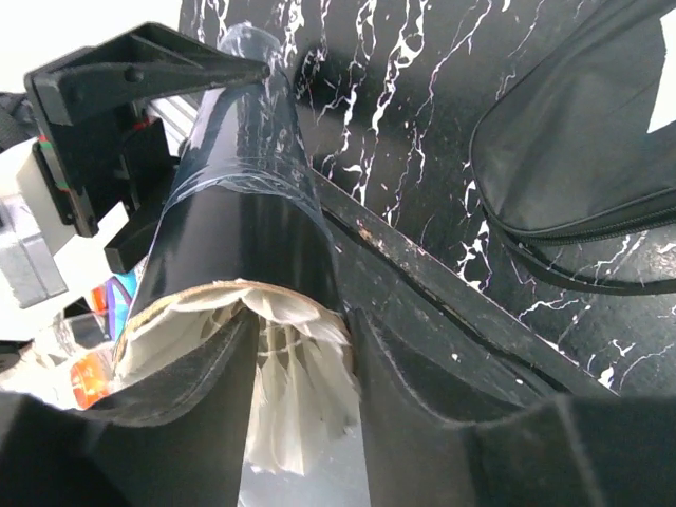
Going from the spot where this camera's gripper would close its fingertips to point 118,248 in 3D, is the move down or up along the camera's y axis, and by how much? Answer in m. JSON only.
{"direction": "up", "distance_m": 0.024}

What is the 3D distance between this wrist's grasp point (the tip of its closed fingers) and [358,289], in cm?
29.3

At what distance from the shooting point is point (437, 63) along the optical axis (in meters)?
0.339

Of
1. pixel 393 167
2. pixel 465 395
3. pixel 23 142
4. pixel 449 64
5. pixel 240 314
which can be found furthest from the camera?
pixel 393 167

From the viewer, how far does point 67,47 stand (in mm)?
583

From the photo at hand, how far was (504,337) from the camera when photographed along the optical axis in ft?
1.118

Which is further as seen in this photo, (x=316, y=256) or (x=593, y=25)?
(x=593, y=25)

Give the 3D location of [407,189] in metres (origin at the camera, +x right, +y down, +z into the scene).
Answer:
(0.055, -0.052, 0.377)

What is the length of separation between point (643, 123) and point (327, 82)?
25.8 centimetres

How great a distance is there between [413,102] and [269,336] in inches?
10.90

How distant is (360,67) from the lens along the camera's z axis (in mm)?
391

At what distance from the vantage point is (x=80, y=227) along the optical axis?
25.0 centimetres

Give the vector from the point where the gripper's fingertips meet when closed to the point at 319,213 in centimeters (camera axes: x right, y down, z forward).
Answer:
(0.4, -3.5, 1.2)

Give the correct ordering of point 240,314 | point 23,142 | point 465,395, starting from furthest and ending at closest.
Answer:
point 23,142 → point 240,314 → point 465,395

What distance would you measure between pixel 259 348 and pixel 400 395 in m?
0.069

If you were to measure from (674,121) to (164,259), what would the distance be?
253mm

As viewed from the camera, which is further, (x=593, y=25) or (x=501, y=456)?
(x=593, y=25)

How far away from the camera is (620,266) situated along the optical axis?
0.276m

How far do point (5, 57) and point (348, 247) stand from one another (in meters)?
0.498

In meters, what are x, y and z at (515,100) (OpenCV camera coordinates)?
(0.108, -0.093, 0.285)

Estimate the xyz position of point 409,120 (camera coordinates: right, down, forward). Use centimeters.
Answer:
(5.5, -10.4, 36.4)

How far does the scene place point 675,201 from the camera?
0.241 metres

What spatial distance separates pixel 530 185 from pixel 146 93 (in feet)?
0.741

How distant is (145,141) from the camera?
0.945 feet

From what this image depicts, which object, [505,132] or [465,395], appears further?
[505,132]

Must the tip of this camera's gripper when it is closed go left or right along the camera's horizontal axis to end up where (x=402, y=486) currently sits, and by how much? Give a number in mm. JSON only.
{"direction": "right", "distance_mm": 21}

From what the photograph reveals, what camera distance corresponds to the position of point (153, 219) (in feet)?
0.905
